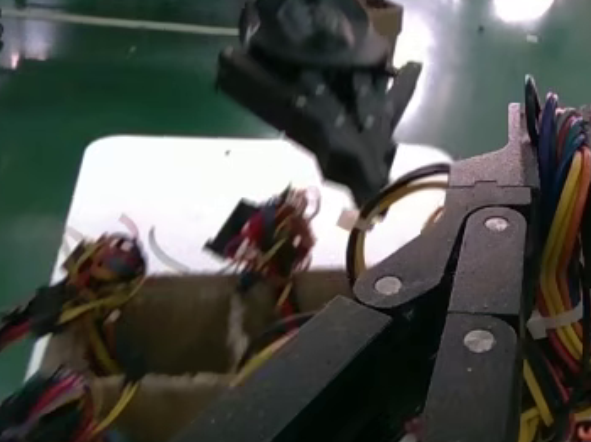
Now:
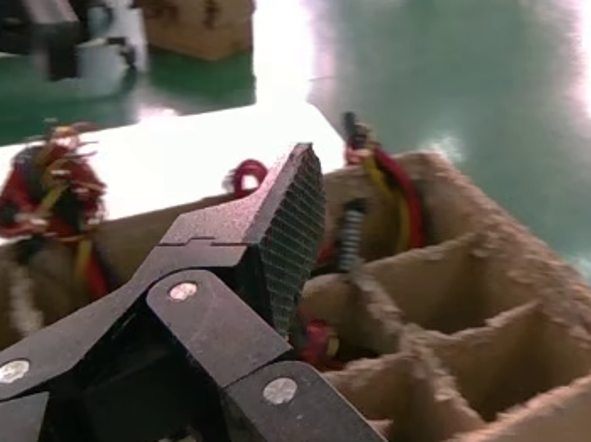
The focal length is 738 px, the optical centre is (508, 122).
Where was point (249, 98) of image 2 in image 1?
hidden
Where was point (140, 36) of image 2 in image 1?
hidden
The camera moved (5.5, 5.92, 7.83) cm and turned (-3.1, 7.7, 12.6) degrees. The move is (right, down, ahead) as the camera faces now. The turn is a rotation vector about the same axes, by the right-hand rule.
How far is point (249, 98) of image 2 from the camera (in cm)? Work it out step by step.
In image 1: hidden, so can't triangulate
Estimated depth ≈ 283.8 cm
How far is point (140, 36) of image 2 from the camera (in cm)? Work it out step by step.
In image 1: hidden, so can't triangulate
Estimated depth ≈ 320.5 cm
